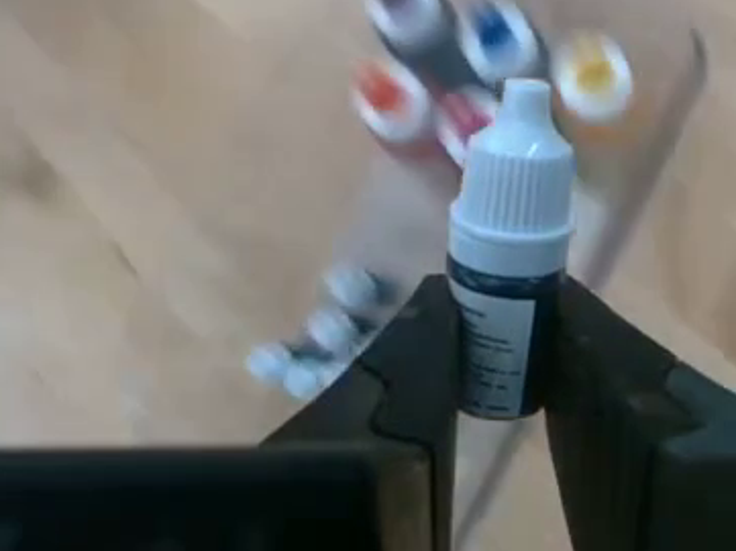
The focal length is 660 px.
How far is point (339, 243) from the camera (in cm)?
35.4
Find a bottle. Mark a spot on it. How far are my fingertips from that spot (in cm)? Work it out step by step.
Where the fingertips would meet: at (508, 307), depth ≈ 10.9 cm
Bottle: at (512, 209), depth ≈ 9.1 cm
Forward = object depth - fingertip depth = 9.1 - 10.9 = -1.8 cm
Right of the fingertips ≈ -0.1 cm
Down from the fingertips ≈ -1.7 cm
Distance = √(forward² + right² + down²) = √((-1.8)² + (-0.1)² + (-1.7)²) = 2.5 cm
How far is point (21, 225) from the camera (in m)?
0.416
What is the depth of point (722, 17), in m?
0.320
